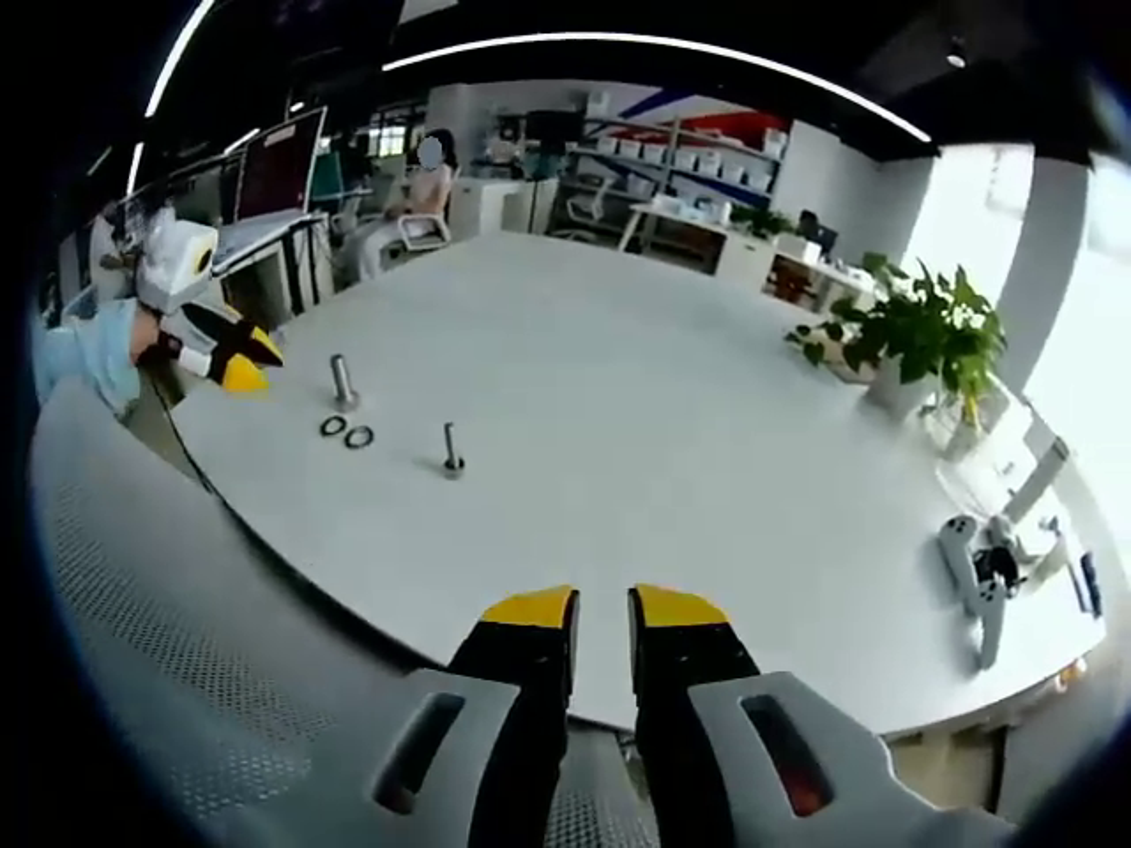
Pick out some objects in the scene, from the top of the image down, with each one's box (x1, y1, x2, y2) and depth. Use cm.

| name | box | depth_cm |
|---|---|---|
| white storage bin | [763, 129, 788, 159] | 369.6 |
| white storage bin | [696, 150, 723, 177] | 418.5 |
| white office chair | [551, 177, 615, 242] | 423.6 |
| green potted plant | [730, 207, 793, 240] | 291.7 |
| computer monitor | [809, 226, 838, 258] | 281.8 |
| white cabinet | [716, 233, 776, 290] | 263.4 |
| silver metal bolt | [330, 353, 361, 412] | 36.6 |

